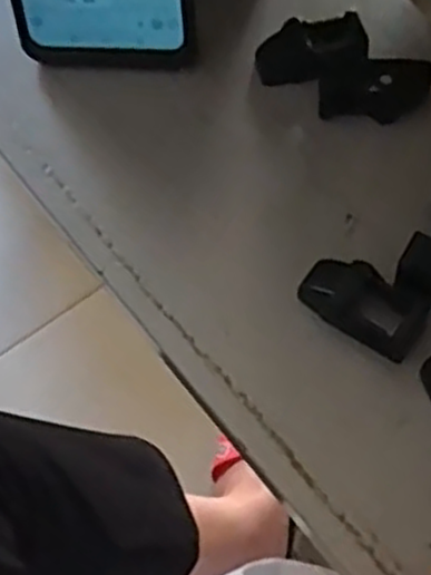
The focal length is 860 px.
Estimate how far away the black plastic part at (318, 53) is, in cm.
38.4
